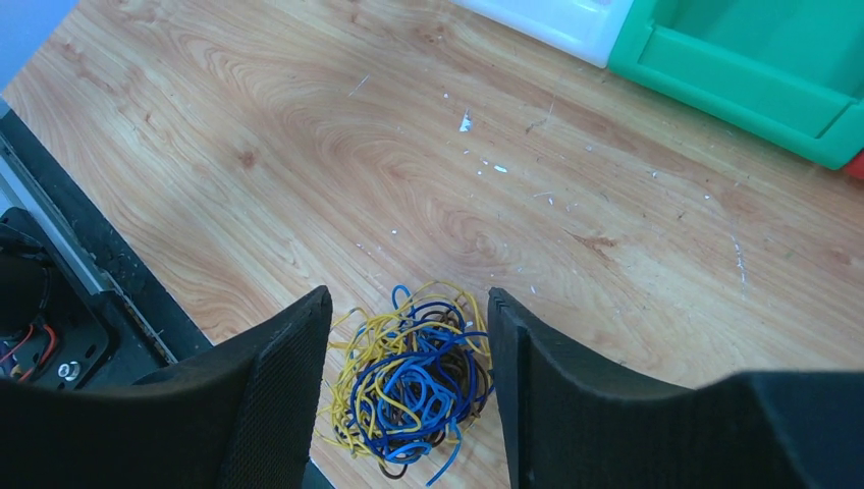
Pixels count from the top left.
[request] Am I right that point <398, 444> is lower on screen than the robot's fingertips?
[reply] Yes
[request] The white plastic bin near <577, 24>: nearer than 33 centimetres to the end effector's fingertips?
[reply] Yes
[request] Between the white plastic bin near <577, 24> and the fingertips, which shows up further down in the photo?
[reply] The fingertips
